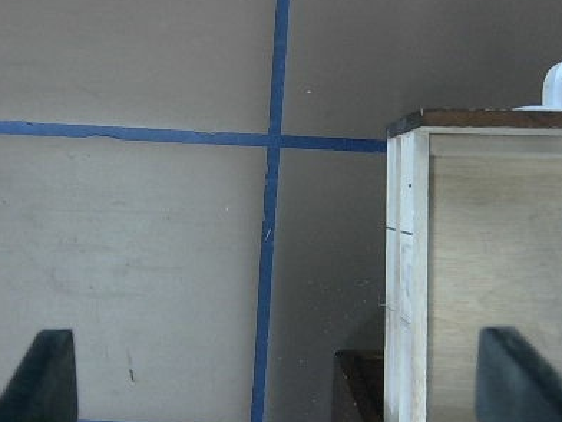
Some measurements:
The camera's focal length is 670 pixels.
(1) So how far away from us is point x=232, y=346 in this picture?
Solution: 0.534 metres
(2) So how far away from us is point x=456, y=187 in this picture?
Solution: 0.407 metres
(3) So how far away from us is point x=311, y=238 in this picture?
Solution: 0.525 metres
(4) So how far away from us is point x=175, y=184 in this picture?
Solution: 0.511 metres
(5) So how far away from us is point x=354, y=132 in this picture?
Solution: 0.514 metres
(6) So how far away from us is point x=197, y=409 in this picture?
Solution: 0.540 metres
